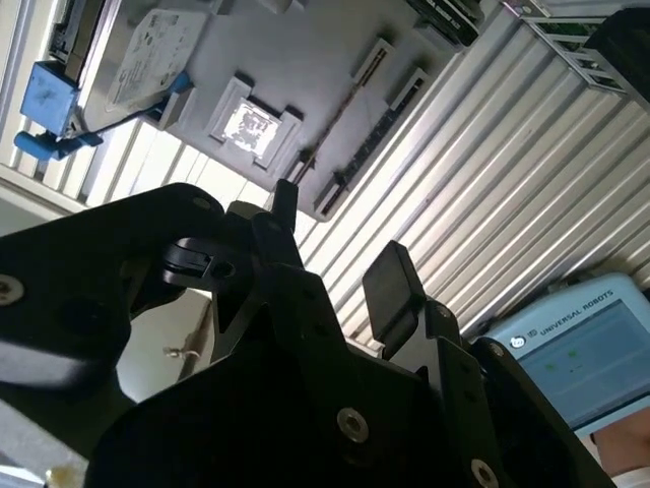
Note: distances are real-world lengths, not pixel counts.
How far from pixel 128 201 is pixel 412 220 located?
326 millimetres

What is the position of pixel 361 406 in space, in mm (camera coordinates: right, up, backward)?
(6, -27, -68)

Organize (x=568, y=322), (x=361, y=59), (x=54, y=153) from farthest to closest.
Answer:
1. (x=568, y=322)
2. (x=361, y=59)
3. (x=54, y=153)

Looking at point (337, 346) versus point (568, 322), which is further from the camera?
point (568, 322)

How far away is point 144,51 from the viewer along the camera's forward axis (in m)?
0.221

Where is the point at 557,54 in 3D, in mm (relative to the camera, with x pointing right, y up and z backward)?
(186, 151, -318)

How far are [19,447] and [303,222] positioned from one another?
338mm

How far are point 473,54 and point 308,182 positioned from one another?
0.170 m

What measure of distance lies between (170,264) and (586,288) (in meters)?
0.425

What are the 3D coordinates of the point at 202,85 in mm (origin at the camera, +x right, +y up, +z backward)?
(-98, 126, -320)

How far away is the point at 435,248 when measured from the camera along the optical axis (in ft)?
1.339

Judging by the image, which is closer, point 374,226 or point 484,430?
point 484,430

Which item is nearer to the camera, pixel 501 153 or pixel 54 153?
pixel 54 153

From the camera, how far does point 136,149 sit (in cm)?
35.5

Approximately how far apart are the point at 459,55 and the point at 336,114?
4.24 inches

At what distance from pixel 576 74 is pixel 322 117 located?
0.692 feet

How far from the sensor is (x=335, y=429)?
0.061m

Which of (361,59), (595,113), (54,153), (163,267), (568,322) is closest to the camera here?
(163,267)

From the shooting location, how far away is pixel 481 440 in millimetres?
72

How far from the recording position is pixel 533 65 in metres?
0.322

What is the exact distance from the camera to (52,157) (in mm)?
197

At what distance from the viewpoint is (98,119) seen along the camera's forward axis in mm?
214

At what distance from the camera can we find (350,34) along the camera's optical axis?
30.2cm
